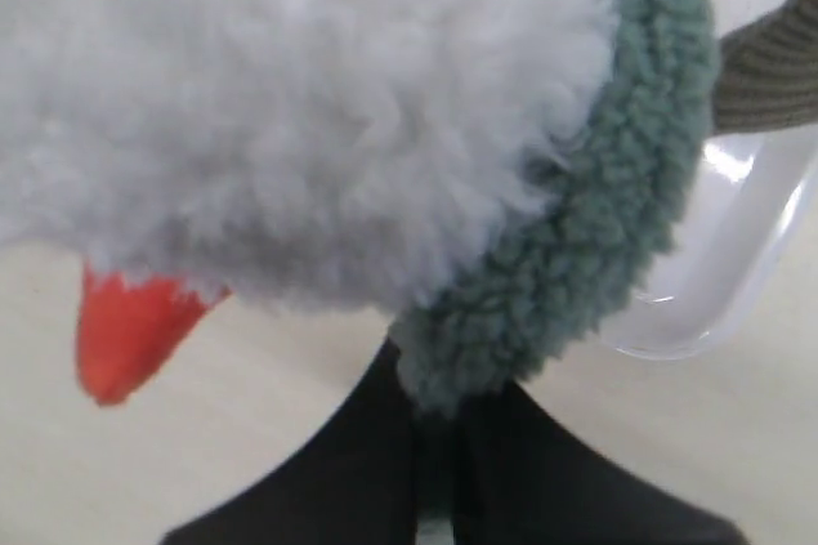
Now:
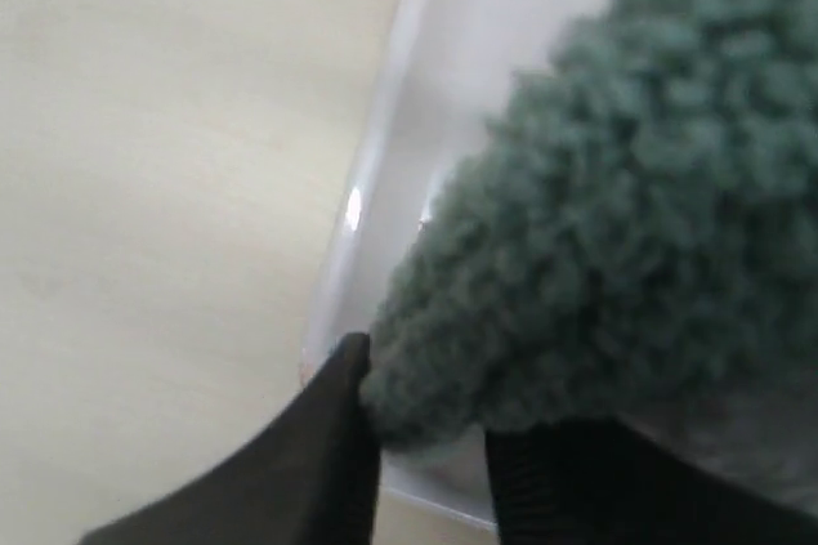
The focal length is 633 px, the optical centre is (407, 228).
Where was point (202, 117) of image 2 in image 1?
out of view
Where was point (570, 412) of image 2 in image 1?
on the gripper
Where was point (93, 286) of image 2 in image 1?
out of view
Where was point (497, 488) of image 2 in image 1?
on the gripper
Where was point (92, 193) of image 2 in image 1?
out of view
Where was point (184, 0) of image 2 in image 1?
out of view
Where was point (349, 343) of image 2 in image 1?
on the gripper
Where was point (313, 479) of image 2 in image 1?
on the gripper
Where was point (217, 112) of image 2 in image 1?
out of view
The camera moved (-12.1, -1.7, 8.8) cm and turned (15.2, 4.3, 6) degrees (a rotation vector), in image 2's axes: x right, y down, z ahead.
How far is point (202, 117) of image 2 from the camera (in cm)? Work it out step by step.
In image 1: out of view, so can't triangulate
Depth: about 18.2 cm
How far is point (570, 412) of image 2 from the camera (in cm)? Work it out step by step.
In image 1: it moves with the camera, so can't triangulate
Depth: about 7.5 cm
